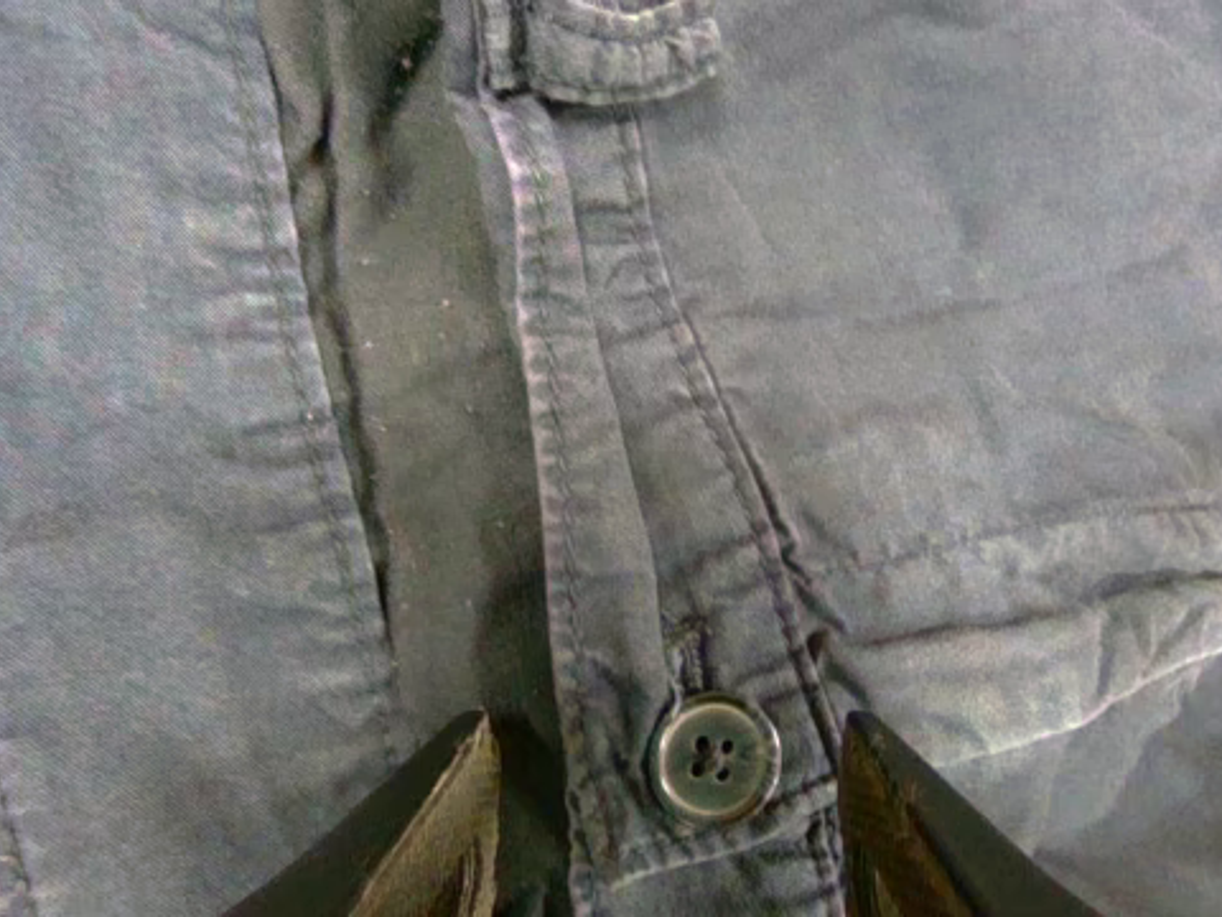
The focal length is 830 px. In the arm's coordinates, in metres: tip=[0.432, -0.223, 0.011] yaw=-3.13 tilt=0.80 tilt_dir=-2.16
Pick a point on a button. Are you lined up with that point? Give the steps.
Button: pixel (714, 760)
Where the gripper would land if it went straight down: (612, 736)
Gap right in the image ≈ 0.014 m
Gap up in the image ≈ -0.003 m
Image right, in the arm's axes = (cos(yaw), sin(yaw)) = (cos(-3.13), sin(-3.13)) = (-1.000, -0.012)
Image up, in the arm's axes = (-sin(yaw), cos(yaw)) = (0.012, -1.000)
Move = gap right × image right + gap up × image up = 0.014 × (-1.000, -0.012) + (-0.003) × (0.012, -1.000) = (-0.014, 0.003) m
Goal = tip + move = (0.432, -0.223) + (-0.014, 0.003) = (0.418, -0.220) m
Distance to move = √((-0.014)² + 0.003²) = 0.014 m
Lined up (within 0.02 m)? 0.014 < 0.02, so yes
